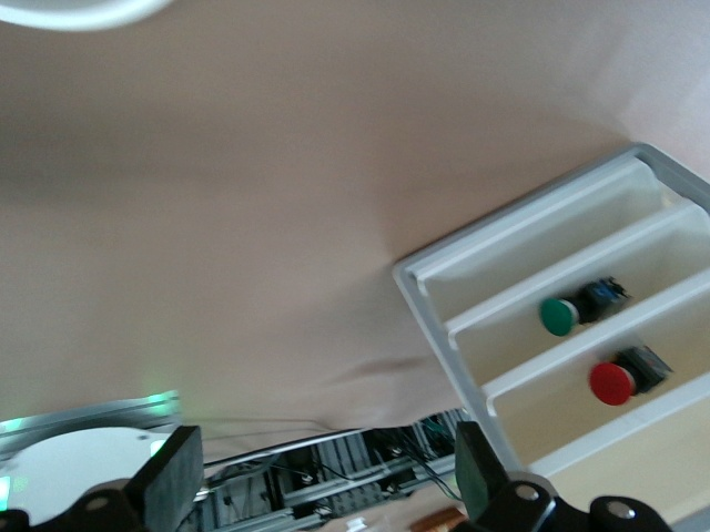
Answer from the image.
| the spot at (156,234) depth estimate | 319 millimetres. |
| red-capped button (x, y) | (612,382) |
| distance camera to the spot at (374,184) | 354 millimetres. |
